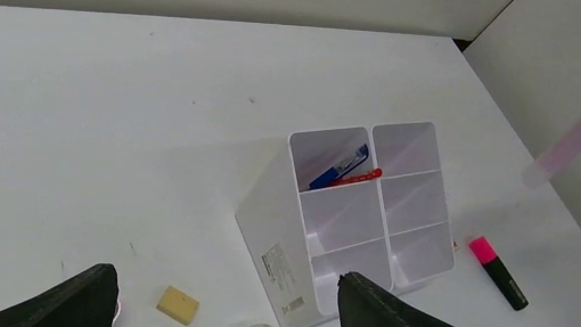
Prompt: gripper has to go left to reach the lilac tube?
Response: No

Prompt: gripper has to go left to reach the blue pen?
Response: No

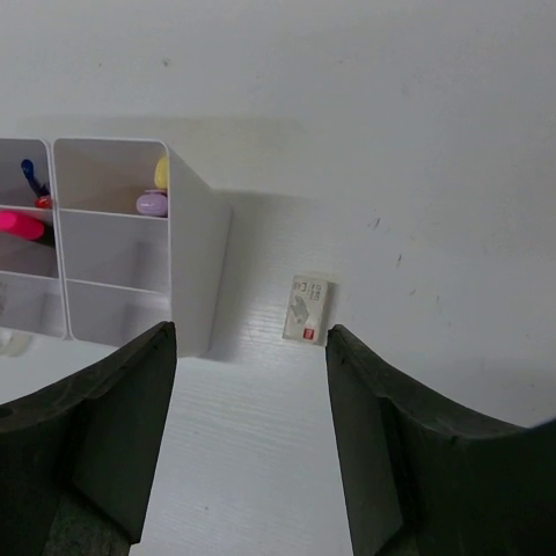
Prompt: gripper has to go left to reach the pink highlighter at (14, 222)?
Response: Yes

